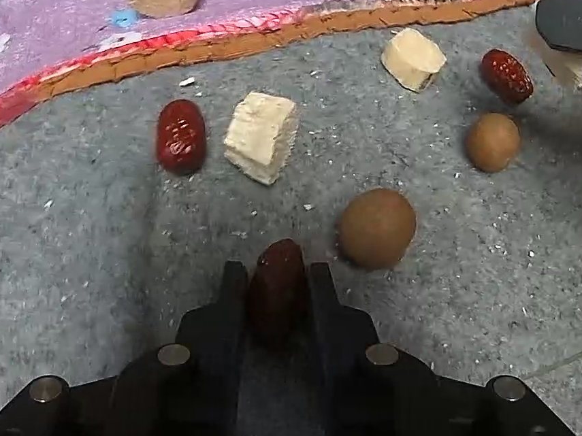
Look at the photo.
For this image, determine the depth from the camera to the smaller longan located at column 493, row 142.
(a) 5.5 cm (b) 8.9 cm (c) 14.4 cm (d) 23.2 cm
(c) 14.4 cm
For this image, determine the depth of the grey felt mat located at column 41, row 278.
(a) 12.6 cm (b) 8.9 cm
(a) 12.6 cm
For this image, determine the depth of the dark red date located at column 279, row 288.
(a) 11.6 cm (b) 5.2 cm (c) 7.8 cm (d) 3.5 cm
(a) 11.6 cm
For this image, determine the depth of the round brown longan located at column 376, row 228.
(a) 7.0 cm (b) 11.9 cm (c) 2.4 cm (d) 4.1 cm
(b) 11.9 cm
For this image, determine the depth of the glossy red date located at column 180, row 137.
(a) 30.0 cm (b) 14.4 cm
(b) 14.4 cm
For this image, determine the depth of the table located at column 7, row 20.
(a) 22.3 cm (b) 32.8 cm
(a) 22.3 cm
